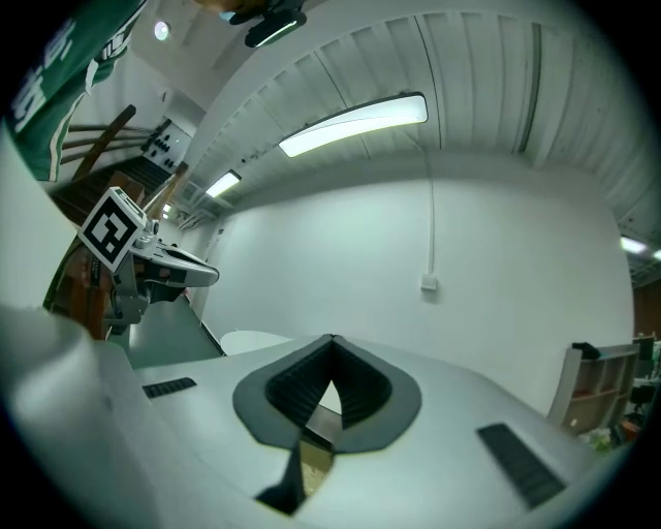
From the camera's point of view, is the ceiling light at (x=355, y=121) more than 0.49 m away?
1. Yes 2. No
1.
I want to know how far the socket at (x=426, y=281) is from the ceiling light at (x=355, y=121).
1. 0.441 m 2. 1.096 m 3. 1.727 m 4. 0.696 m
2.
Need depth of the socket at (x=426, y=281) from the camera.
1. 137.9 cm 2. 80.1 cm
2.
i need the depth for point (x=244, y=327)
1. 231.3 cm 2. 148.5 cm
2.
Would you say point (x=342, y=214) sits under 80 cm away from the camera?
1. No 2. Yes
1.
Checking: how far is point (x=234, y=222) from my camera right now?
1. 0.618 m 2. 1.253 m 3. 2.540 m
3.
